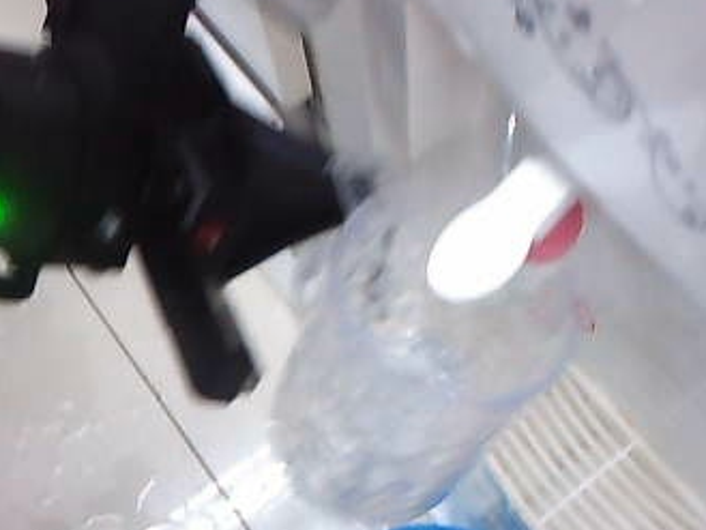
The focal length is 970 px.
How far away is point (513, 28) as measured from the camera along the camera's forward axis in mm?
217

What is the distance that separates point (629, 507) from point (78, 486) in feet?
2.382

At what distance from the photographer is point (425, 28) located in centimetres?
26.7

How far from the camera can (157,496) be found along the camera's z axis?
1.002 meters

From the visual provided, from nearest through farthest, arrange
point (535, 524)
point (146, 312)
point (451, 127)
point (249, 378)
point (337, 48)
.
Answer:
1. point (249, 378)
2. point (451, 127)
3. point (535, 524)
4. point (337, 48)
5. point (146, 312)

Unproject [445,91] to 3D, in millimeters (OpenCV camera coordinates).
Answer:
(28, -53, 296)

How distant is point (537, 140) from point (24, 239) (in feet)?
0.445

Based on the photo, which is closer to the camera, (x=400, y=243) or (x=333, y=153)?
(x=400, y=243)

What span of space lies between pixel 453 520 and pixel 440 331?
57.7cm

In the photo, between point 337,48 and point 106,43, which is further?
point 337,48

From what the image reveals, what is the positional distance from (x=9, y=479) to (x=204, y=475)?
0.200 metres

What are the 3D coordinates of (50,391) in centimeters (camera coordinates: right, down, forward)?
(-32.2, 13.5, 105.6)

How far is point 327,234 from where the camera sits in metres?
0.328

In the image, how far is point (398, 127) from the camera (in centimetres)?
33.2

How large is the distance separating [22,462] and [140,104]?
0.850m

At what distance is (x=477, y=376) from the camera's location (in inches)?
10.50

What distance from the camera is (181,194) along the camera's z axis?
0.264 m

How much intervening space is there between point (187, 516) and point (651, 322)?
2.411ft

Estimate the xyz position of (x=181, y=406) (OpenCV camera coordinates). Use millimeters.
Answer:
(-181, 149, 1037)

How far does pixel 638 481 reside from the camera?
0.422 metres

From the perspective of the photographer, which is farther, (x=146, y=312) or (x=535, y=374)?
(x=146, y=312)

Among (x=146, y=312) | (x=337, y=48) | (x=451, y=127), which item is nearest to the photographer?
(x=451, y=127)

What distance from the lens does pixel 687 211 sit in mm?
199
